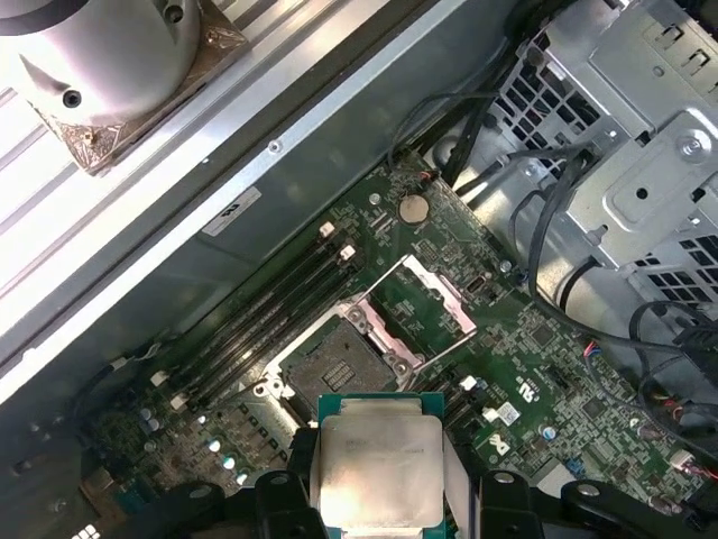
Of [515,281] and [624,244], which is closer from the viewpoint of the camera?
[624,244]

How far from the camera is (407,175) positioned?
1.020ft

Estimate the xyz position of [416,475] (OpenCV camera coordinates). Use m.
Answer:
(0.021, 0.069, 0.153)

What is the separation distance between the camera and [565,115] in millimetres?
259

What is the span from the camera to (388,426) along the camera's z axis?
6.14 inches

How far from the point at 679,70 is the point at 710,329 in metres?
0.139

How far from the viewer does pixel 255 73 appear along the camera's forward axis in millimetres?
342

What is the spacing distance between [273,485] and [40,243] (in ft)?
1.066

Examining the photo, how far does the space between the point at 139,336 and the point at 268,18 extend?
0.257m

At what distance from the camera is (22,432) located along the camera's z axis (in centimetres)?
22.9

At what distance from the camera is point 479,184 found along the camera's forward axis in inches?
12.79

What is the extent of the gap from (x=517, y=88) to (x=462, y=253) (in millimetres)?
110

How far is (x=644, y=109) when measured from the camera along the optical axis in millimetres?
229

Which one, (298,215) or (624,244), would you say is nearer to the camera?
(624,244)

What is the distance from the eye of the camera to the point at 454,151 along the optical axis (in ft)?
1.049

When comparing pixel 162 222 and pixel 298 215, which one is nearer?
pixel 162 222

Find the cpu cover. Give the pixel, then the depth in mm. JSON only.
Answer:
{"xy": [422, 295], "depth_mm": 305}

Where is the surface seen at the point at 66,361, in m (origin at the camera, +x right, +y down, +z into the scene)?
(-0.138, 0.041, 0.209)
